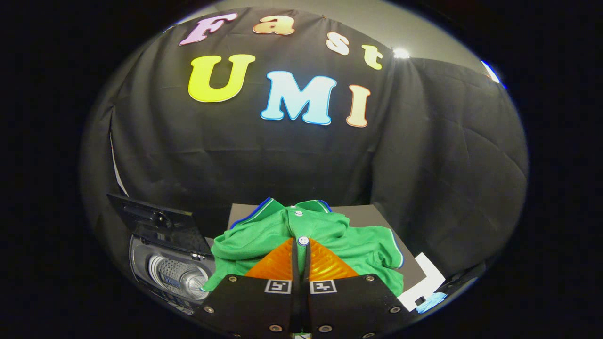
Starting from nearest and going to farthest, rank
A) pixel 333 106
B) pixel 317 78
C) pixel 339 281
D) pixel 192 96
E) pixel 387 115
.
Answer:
pixel 339 281 → pixel 192 96 → pixel 317 78 → pixel 333 106 → pixel 387 115

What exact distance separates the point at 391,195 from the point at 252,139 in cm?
92.6

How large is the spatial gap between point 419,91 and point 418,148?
489 mm

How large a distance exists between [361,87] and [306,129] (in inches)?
18.80

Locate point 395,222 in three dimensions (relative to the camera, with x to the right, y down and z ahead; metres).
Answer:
(0.602, 0.361, 0.861)

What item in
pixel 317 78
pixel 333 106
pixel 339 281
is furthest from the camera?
pixel 333 106

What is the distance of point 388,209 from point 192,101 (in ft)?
4.434

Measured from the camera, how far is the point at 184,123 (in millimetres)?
543

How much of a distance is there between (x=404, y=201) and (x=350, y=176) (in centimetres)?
42.7

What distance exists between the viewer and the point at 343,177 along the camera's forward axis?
3.362 feet

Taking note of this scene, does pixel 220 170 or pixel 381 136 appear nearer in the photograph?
pixel 220 170

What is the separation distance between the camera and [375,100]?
833 millimetres

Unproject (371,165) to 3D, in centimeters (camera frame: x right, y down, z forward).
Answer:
(47.7, -8.1, 103.4)

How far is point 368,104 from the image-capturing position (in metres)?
0.828

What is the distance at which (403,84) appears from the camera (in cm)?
74.3

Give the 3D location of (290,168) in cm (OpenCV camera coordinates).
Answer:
(-8.1, -4.6, 86.4)

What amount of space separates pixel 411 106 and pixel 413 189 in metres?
0.630

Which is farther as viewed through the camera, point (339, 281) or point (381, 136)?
point (381, 136)

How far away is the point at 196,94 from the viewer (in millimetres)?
498

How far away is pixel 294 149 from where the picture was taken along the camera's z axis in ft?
2.683

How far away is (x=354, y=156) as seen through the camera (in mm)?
971

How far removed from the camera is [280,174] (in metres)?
0.861

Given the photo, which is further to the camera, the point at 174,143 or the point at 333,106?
the point at 333,106
